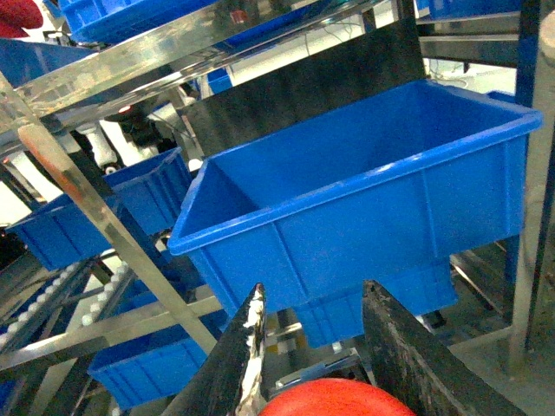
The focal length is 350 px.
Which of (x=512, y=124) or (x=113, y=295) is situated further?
(x=113, y=295)

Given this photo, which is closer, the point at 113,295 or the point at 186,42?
the point at 186,42

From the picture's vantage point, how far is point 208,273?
0.450 metres

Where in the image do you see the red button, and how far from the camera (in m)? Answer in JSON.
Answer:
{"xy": [329, 399], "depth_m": 0.066}

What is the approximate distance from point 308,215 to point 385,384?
1.070ft

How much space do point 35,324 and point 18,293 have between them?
1.171 ft

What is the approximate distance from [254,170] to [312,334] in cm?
43.2

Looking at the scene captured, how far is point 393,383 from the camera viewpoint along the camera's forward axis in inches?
3.15

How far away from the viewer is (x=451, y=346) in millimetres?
797

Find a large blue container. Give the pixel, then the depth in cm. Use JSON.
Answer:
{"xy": [381, 225], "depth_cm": 42.5}

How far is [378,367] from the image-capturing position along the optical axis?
89mm

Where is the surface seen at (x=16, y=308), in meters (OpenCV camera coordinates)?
(-0.796, 0.277, 1.030)

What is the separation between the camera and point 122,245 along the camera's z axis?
50.4 cm

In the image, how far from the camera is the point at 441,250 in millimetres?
454

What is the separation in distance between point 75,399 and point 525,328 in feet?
4.046

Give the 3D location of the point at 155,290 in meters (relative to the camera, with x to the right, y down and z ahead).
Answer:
(-0.207, 0.121, 0.558)

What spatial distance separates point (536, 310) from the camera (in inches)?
32.50

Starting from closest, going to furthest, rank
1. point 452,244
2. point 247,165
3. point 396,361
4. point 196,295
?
point 396,361
point 452,244
point 196,295
point 247,165

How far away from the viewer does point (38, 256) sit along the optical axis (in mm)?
972
